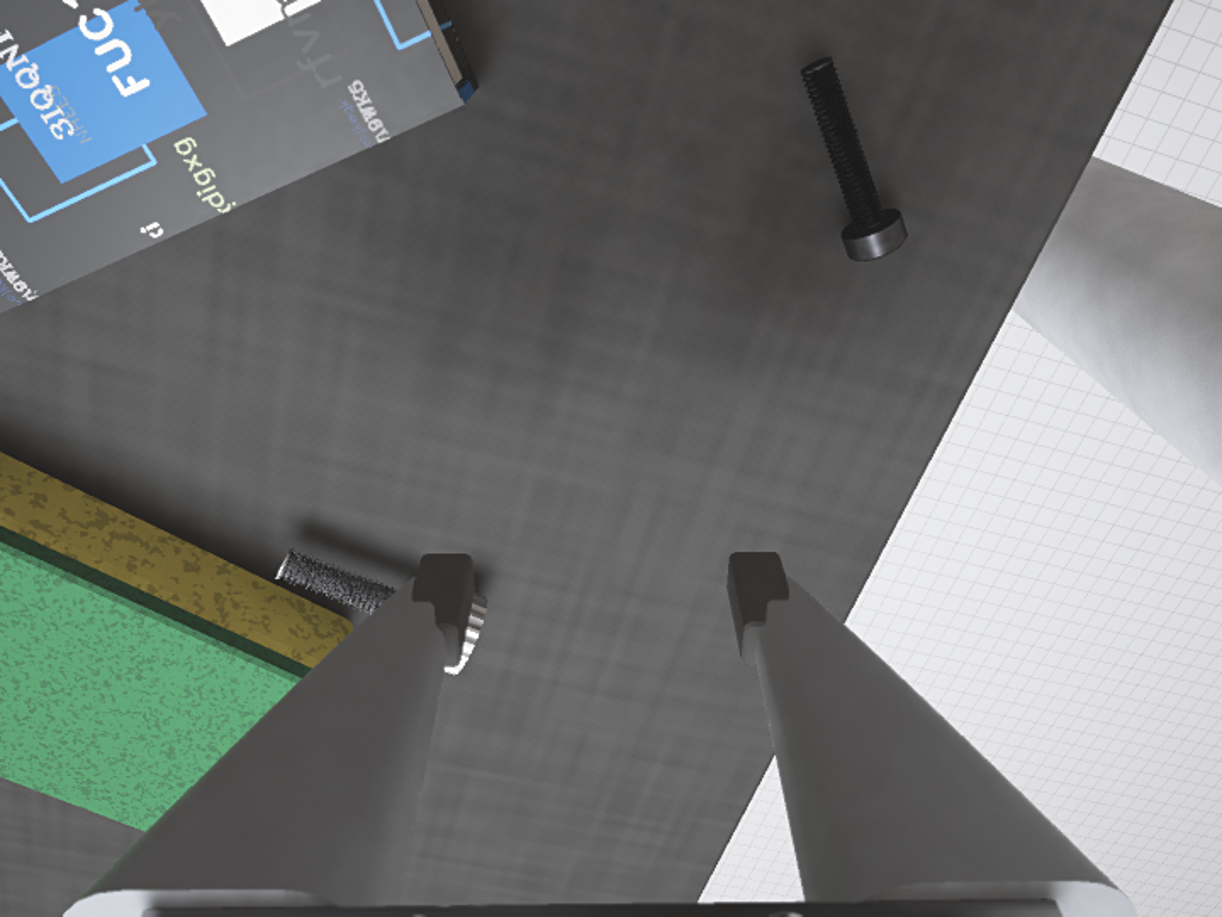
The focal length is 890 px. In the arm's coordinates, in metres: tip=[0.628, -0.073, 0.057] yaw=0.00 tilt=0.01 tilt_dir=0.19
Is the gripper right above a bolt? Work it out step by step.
Bolt: at (365, 593)
Going straight down, the gripper lands at: (598, 440)
Gap right in the picture ≈ -0.053 m
Gap up in the picture ≈ -0.032 m
Picture right, in the arm's axes = (cos(yaw), sin(yaw)) = (cos(0.00), sin(0.00)) = (1.000, 0.000)
Picture up, in the arm's axes = (-sin(yaw), cos(yaw)) = (0.000, 1.000)
Move = gap right × picture right + gap up × picture up = -0.053 × (1.000, 0.000) + (-0.032) × (0.000, 1.000) = (-0.053, -0.032) m
Goal = tip + move = (0.628, -0.073) + (-0.053, -0.032) = (0.575, -0.105) m
Length of the move = √((-0.053)² + (-0.032)²) = 0.062 m
Lined up (within 0.02 m)? 0.062 ≥ 0.02, so no
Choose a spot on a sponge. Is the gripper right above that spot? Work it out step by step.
Sponge: at (131, 651)
Going straight down, the gripper lands at: (598, 440)
Gap right in the picture ≈ -0.099 m
Gap up in the picture ≈ -0.035 m
Picture right, in the arm's axes = (cos(yaw), sin(yaw)) = (cos(0.00), sin(0.00)) = (1.000, 0.000)
Picture up, in the arm's axes = (-sin(yaw), cos(yaw)) = (0.000, 1.000)
Move = gap right × picture right + gap up × picture up = -0.099 × (1.000, 0.000) + (-0.035) × (0.000, 1.000) = (-0.099, -0.035) m
Goal = tip + move = (0.628, -0.073) + (-0.099, -0.035) = (0.529, -0.108) m
Length of the move = √((-0.099)² + (-0.035)²) = 0.105 m
Lined up (within 0.02 m)? 0.105 ≥ 0.02, so no
